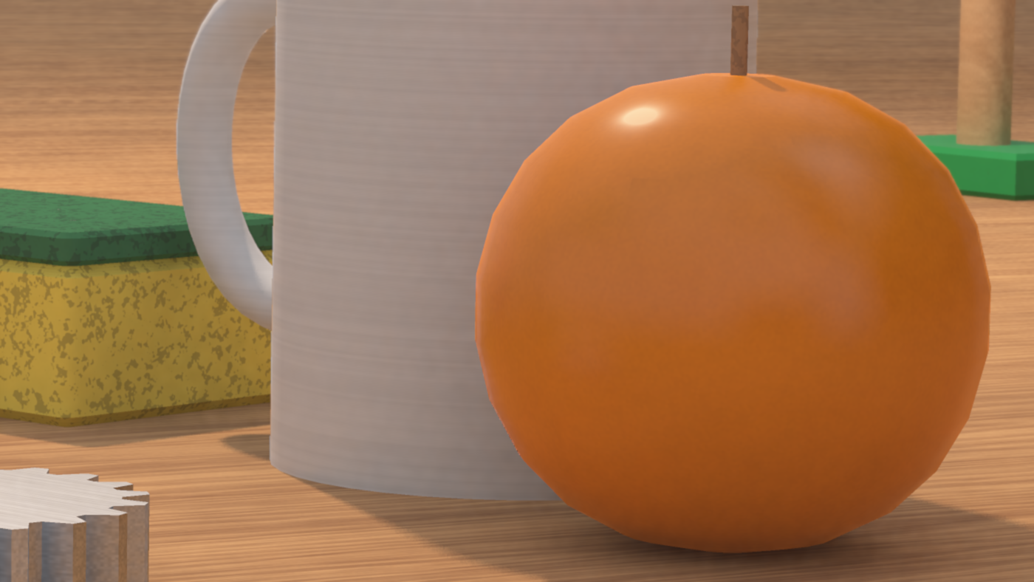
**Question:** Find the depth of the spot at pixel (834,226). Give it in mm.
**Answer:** 553mm

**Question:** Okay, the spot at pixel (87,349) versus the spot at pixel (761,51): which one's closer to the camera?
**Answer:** the spot at pixel (87,349)

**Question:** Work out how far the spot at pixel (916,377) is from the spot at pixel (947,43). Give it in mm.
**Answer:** 1941mm

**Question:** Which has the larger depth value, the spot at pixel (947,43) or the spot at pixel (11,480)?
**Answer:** the spot at pixel (947,43)

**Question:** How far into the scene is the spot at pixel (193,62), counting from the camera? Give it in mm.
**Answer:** 704mm

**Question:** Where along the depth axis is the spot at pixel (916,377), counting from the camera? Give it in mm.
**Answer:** 559mm

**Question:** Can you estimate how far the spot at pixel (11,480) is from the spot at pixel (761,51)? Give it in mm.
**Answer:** 1792mm

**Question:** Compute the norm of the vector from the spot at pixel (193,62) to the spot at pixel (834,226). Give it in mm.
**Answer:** 185mm

